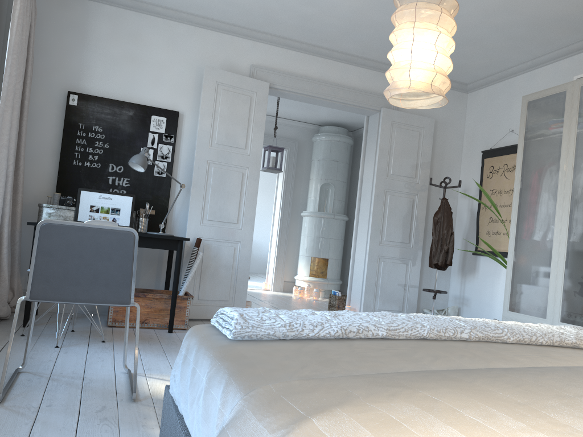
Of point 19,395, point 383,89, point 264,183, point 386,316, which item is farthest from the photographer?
point 264,183

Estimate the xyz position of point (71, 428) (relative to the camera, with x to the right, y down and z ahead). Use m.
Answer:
(-0.85, 0.78, 1.96)

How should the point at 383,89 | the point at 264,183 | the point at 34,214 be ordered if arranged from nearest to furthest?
the point at 34,214
the point at 383,89
the point at 264,183

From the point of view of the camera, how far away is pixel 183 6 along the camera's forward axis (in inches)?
179

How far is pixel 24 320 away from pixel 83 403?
172 cm

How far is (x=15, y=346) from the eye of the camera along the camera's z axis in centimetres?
310

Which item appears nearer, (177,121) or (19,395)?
(19,395)

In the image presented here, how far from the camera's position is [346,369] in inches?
42.6

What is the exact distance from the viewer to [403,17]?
252 centimetres

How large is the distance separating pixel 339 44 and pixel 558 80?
208 cm

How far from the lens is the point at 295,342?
1.31m

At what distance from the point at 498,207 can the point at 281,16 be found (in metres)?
2.85

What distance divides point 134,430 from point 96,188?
2.89 metres

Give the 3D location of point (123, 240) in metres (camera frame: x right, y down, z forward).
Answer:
(-0.76, 0.06, 2.29)

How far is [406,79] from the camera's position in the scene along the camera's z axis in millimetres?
2480

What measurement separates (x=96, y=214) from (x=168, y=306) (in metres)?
0.96

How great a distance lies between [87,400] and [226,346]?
137cm

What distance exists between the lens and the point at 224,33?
486 centimetres

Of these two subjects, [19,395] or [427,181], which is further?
[427,181]

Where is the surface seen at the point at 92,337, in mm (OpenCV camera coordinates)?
(-1401, 771, 3555)

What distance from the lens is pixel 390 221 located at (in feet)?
17.8

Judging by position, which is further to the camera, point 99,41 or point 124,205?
point 99,41

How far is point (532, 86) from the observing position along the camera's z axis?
496cm
